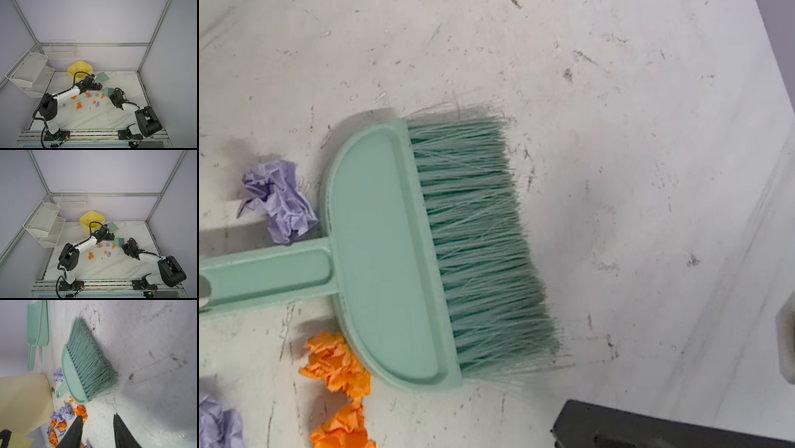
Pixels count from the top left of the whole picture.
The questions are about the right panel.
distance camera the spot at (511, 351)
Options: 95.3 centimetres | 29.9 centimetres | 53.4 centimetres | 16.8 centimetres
29.9 centimetres
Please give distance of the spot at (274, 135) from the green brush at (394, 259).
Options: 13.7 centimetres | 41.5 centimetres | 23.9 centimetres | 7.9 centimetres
7.9 centimetres
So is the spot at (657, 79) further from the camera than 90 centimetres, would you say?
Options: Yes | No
No
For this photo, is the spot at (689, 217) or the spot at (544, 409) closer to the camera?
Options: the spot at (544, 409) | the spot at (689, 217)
the spot at (544, 409)
